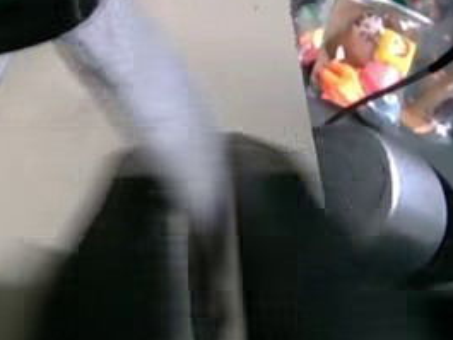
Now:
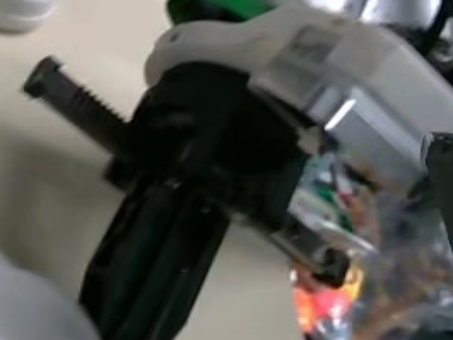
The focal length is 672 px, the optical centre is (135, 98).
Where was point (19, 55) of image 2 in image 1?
out of view
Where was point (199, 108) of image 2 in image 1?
out of view
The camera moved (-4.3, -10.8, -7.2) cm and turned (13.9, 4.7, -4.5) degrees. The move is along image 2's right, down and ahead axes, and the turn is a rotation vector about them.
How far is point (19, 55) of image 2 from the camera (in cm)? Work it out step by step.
Same point in image 1: out of view, so can't triangulate
Depth ≈ 34.8 cm
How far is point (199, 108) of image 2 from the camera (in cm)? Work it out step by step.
Same point in image 1: out of view, so can't triangulate
Depth ≈ 21.2 cm
